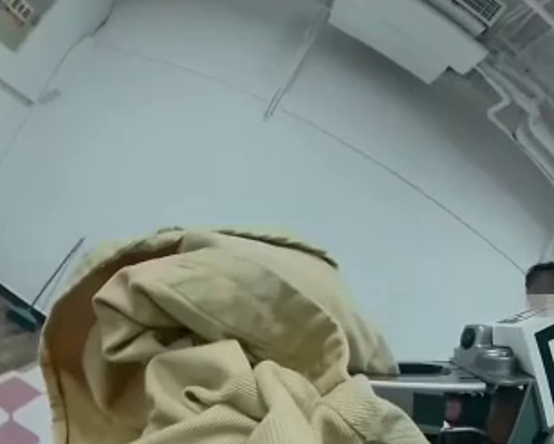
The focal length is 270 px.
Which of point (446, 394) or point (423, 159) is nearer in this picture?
point (446, 394)

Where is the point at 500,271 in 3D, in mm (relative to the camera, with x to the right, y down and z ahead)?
(1842, 296, 1824)

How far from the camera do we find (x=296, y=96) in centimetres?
198.9

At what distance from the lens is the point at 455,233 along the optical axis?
6.117ft

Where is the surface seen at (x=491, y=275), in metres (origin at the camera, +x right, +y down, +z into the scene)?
(1.736, 0.329, 1.815)

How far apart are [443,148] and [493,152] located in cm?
54.4

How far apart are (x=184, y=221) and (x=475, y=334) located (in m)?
1.798

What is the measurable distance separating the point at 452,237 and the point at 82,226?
8.737 feet

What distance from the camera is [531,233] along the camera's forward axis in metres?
1.899

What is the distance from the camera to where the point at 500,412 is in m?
0.106

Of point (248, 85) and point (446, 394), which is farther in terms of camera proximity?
point (248, 85)

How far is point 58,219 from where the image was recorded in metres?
1.750

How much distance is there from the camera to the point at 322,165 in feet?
6.258

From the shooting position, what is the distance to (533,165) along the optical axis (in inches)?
79.44

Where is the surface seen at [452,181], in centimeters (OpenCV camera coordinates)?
(132.8, -38.3, 193.9)

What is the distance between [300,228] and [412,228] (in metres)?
0.813

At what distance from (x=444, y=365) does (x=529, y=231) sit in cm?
270.6

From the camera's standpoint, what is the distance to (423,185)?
1921 mm

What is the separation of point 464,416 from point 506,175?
2.674 m

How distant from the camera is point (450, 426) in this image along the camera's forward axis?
0.390 ft

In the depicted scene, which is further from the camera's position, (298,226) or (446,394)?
(298,226)
